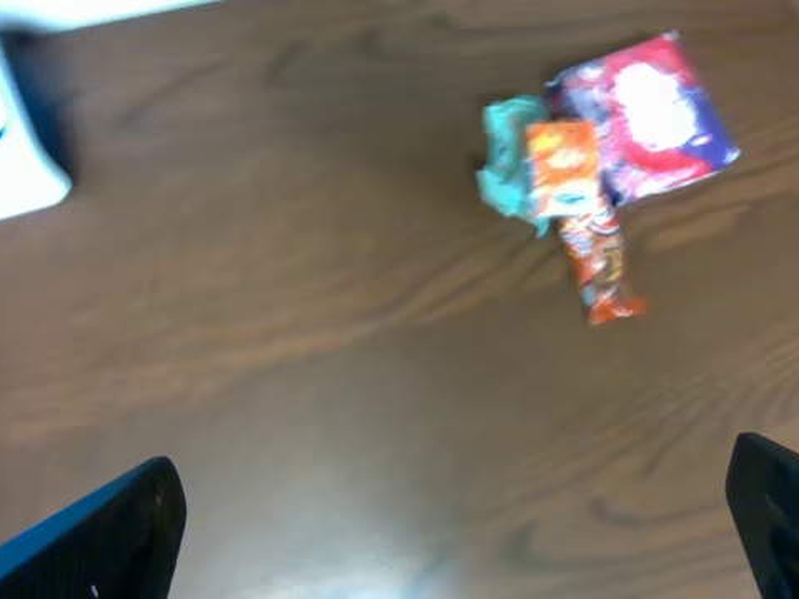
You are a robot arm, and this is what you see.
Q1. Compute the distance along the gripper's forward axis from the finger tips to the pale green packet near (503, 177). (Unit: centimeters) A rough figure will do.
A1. 39 centimeters

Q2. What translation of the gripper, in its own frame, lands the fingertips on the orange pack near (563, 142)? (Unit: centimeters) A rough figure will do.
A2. 9 centimeters right, 1 centimeter up, 37 centimeters forward

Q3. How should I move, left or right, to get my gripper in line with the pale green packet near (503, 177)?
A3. Right

